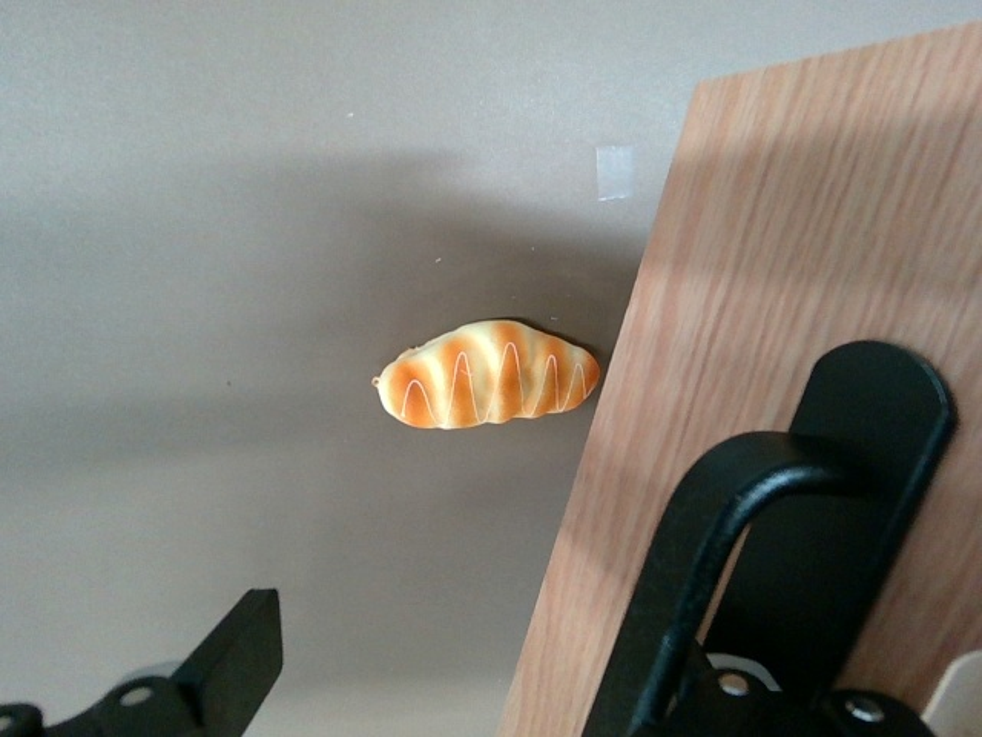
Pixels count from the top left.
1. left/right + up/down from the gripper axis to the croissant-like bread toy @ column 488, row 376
right by 9 millimeters, up by 24 millimeters
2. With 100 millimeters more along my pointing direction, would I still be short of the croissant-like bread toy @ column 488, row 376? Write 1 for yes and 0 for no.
1
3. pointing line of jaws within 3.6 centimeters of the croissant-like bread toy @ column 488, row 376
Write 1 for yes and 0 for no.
1
